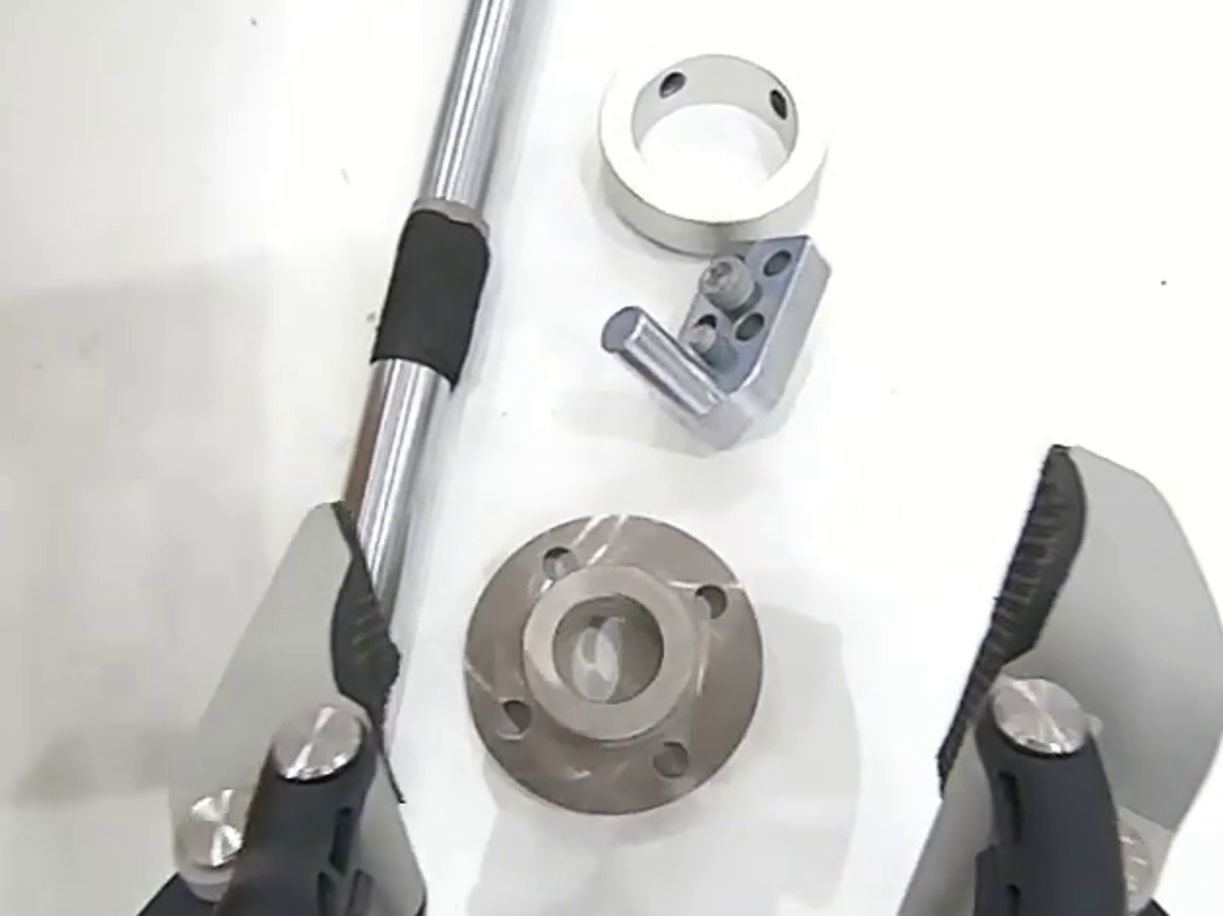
### I need to know whether the round metal flange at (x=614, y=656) is too wide for fingers that open to 7 cm. Is it?
no

### If the round metal flange at (x=614, y=656) marks the destination, how far should the small grey bracket at (x=727, y=363) travel left/right, up/down and forward/back as the camera sees it?
left by 2.1 cm / down by 5.5 cm / back by 1.0 cm

